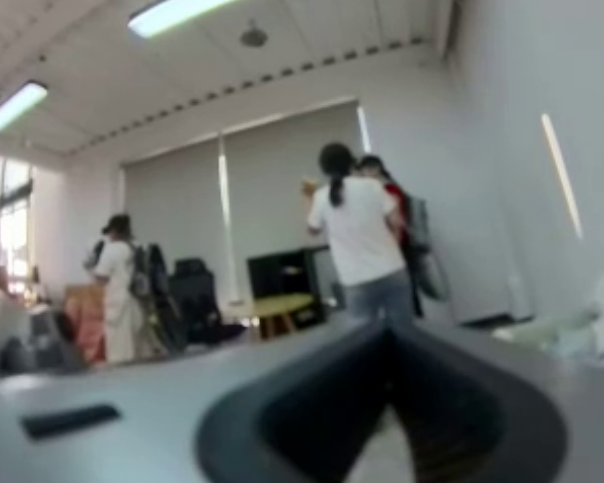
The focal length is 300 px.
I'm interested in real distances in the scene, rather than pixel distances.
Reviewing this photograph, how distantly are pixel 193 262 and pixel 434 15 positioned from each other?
3.337 m

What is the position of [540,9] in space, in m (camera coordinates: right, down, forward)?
(0.992, -0.985, 0.801)

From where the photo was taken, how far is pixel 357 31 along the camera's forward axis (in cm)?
228.3

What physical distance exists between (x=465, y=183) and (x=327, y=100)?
1.602 m

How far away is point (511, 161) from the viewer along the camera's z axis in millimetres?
1713

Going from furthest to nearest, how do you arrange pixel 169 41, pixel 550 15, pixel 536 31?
pixel 169 41
pixel 536 31
pixel 550 15

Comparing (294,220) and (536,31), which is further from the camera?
(294,220)

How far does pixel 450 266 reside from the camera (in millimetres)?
2484

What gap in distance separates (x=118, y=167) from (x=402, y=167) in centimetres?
366.5

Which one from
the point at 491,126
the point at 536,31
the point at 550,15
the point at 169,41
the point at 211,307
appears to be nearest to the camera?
the point at 550,15

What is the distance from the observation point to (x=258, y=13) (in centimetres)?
200.5

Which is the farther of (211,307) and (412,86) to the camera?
(211,307)

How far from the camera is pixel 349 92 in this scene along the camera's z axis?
2778 mm

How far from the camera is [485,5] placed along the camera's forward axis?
4.285ft

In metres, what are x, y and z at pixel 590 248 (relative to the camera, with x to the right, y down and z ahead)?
(1.262, 0.102, 0.997)

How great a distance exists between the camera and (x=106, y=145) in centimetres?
404.2

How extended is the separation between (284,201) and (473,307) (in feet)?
6.811

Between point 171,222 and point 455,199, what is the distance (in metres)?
3.179

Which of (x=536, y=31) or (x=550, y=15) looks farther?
(x=536, y=31)

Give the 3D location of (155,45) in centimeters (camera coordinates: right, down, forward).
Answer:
(-135.3, -157.0, 227.8)

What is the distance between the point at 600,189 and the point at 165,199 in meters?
4.089

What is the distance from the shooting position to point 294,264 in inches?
104.06

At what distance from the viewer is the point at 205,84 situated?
118.17 inches
